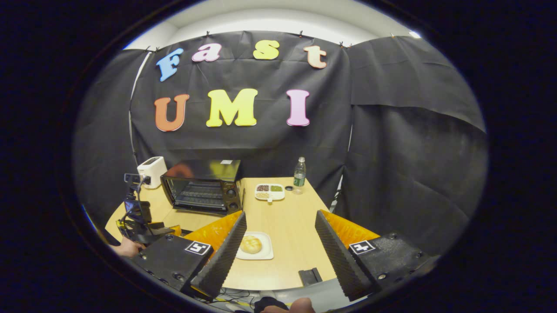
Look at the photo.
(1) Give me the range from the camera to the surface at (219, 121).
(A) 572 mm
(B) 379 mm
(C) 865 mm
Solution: (C)
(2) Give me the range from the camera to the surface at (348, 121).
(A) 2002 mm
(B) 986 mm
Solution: (B)
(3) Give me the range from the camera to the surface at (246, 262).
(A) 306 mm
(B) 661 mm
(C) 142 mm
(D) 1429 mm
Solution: (A)
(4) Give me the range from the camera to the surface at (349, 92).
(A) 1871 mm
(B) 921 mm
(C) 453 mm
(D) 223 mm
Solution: (B)
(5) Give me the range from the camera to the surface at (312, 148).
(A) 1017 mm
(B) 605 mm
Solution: (A)
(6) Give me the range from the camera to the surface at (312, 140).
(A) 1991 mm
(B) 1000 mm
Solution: (B)
